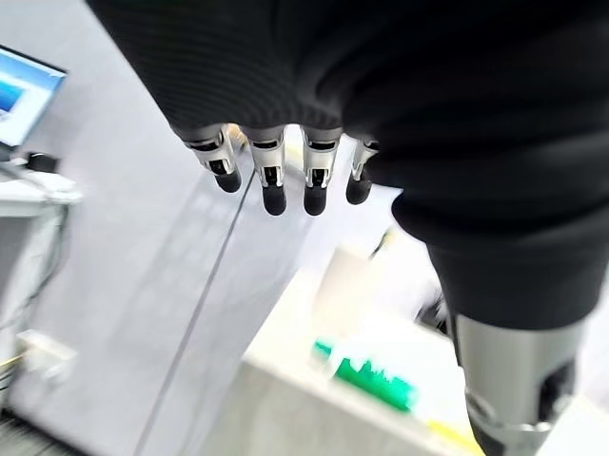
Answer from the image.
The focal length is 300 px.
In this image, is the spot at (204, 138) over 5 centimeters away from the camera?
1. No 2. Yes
2
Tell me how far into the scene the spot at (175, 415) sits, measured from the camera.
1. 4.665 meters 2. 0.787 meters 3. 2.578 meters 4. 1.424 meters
2
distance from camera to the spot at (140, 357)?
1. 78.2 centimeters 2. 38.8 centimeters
1
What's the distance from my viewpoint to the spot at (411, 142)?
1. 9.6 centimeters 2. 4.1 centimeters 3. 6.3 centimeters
3
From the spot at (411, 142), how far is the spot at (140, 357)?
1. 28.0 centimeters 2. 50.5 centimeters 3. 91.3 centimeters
3
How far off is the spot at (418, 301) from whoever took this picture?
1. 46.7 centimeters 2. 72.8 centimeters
2
